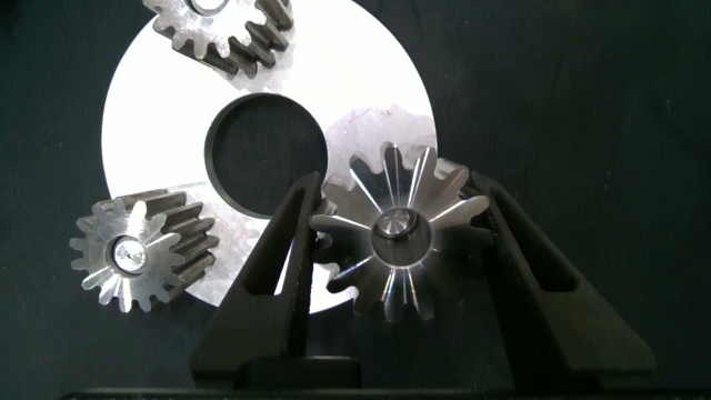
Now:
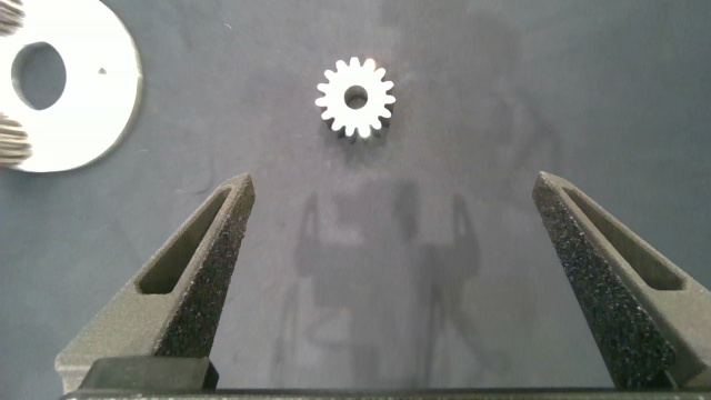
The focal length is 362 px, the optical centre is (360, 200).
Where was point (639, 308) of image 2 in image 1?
on the gripper
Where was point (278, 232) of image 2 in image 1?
out of view
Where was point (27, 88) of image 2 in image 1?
[231, 158]
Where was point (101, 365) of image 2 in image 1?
on the gripper
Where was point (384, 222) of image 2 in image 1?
out of view
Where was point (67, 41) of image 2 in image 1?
[334, 118]
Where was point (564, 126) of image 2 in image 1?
out of view
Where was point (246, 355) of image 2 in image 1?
out of view
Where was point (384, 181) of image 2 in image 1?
out of view
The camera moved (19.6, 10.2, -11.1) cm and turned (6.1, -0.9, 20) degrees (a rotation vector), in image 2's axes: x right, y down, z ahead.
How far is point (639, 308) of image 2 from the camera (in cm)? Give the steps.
Match in image 1: it moves with the camera, so can't triangulate
Depth by eye ≈ 7.5 cm
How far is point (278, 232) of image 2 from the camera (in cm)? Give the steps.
Match in image 1: out of view, so can't triangulate
Depth by eye ≈ 26.6 cm
